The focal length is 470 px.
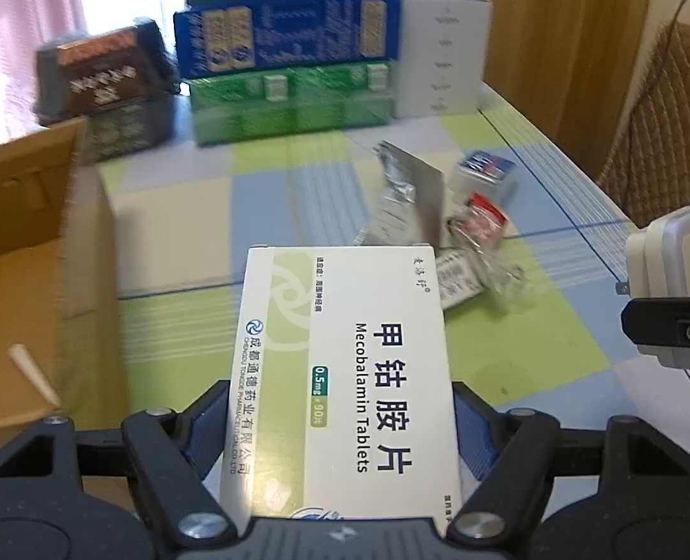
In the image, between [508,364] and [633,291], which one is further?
[508,364]

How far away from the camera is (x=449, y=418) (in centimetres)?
12.1

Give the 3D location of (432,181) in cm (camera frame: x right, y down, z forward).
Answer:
(8.9, -10.0, 47.1)

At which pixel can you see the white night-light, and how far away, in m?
(676,277), 0.139 m

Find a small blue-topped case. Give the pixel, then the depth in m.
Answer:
[485, 172], 0.466 m

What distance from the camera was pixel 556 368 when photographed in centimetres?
34.8

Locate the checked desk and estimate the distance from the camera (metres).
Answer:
(289, 175), 0.536 metres

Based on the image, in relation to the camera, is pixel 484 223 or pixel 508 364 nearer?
pixel 508 364

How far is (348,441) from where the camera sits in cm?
11.9

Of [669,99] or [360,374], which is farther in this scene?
[669,99]

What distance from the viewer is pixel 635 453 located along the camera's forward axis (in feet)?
0.257

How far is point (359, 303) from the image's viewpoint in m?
0.144

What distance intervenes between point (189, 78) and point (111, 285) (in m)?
0.289

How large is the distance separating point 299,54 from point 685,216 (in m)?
0.496

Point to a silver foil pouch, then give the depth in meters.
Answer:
[409,201], 0.412 meters

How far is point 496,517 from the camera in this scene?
0.061 meters

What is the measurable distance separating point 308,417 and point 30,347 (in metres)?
0.353

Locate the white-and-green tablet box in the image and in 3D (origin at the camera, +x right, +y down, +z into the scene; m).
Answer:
[346,372], at (0.000, 0.026, 0.130)

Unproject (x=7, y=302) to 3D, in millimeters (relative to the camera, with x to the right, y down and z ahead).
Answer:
(-335, 23, 385)

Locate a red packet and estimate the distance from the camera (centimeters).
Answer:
[485, 217], 43.4 centimeters

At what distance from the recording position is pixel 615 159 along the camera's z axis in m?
0.920

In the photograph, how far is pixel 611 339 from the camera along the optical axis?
36.6 centimetres

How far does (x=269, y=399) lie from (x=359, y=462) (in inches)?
1.18
